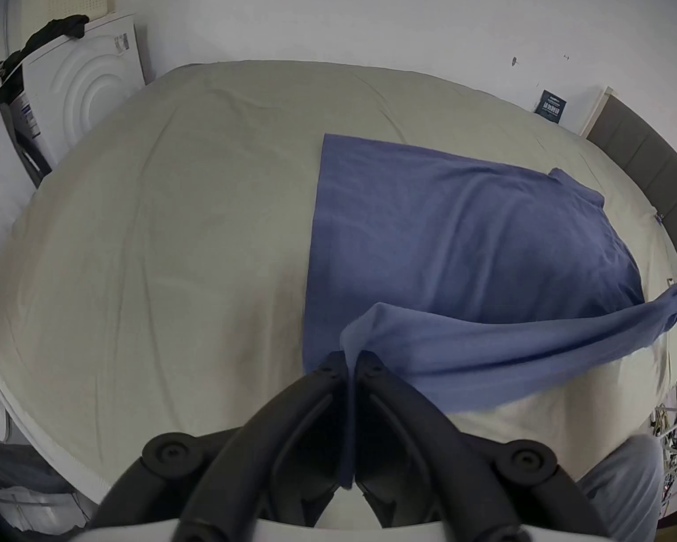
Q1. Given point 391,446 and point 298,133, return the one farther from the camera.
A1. point 298,133

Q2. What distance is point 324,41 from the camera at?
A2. 0.67 m

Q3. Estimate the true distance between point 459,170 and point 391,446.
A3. 0.38 m

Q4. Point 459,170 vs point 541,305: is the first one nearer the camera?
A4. no

